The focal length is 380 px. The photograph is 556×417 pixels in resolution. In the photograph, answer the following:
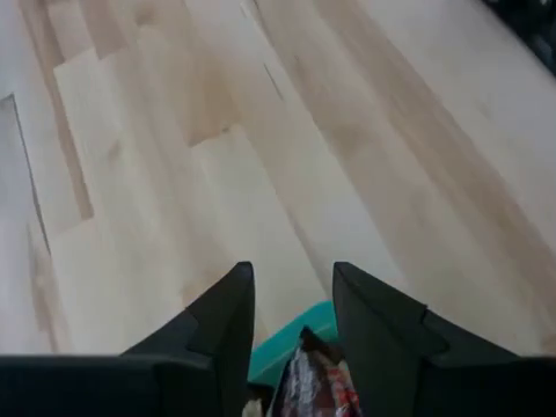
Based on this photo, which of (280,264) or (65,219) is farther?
(65,219)

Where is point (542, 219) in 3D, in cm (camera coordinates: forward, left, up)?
(22.1, -15.2, -0.6)

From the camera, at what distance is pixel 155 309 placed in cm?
24.9

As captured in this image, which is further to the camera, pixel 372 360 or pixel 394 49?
pixel 394 49

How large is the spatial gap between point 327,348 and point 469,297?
0.088 metres

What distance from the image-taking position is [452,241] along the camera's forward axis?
22.7 cm

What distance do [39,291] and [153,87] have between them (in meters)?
0.180

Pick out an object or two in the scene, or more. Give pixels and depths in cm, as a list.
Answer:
- dark brown bar [314, 377]: 19.2 cm

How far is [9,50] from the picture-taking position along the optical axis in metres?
0.345

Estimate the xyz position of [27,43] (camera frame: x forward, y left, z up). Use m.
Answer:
(0.343, 0.238, 0.157)

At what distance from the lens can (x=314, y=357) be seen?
7.72 inches

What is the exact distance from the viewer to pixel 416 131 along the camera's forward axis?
0.817ft

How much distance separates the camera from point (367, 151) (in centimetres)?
25.2

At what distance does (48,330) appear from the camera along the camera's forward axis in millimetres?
259

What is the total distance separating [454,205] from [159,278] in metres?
0.197

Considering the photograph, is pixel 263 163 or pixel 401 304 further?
pixel 263 163

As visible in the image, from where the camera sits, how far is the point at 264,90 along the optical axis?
0.279 meters

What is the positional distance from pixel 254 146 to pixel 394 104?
3.91 inches
